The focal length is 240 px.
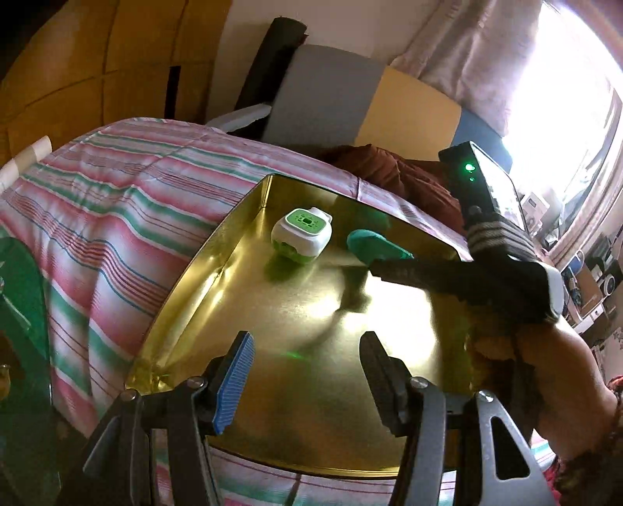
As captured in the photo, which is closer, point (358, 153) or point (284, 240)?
point (284, 240)

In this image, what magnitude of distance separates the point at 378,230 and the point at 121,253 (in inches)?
11.88

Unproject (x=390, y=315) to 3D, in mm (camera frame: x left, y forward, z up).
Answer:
(-90, 244, -48)

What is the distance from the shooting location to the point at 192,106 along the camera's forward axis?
36.43 inches

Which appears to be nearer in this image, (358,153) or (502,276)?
(502,276)

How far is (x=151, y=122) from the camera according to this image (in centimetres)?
43.9

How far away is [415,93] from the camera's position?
2.281 feet

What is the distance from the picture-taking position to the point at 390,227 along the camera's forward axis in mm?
291

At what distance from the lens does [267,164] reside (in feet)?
1.291

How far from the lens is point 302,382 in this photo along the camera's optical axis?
17.5 cm

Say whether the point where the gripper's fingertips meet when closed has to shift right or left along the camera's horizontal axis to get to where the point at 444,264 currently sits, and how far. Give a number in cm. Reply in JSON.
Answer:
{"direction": "right", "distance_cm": 7.4}

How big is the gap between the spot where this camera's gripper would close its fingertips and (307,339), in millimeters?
75

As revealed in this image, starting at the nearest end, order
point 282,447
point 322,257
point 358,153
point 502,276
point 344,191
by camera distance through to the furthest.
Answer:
point 502,276, point 282,447, point 322,257, point 344,191, point 358,153

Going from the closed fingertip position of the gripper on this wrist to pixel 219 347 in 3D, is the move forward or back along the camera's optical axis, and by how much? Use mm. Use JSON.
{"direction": "forward", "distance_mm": 42}

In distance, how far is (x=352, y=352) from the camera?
204mm

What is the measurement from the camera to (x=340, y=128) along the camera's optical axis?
2.714 feet

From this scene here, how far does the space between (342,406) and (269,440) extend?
0.211 ft

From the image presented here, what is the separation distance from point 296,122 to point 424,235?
81.0 centimetres

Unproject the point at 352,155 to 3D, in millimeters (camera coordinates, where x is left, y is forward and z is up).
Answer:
(-101, 473, 251)

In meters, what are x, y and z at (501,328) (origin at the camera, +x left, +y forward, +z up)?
(-0.100, 0.090, -0.029)

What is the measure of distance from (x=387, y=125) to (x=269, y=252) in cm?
85.1

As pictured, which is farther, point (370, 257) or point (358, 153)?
point (358, 153)

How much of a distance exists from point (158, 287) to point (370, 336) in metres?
0.187

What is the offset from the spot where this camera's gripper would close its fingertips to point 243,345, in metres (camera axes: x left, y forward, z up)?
(0.028, -0.028, 0.001)

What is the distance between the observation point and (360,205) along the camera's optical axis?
11.08 inches

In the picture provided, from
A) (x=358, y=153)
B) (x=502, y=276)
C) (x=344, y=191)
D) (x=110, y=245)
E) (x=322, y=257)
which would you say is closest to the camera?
(x=502, y=276)

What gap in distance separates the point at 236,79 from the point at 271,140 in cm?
54.1
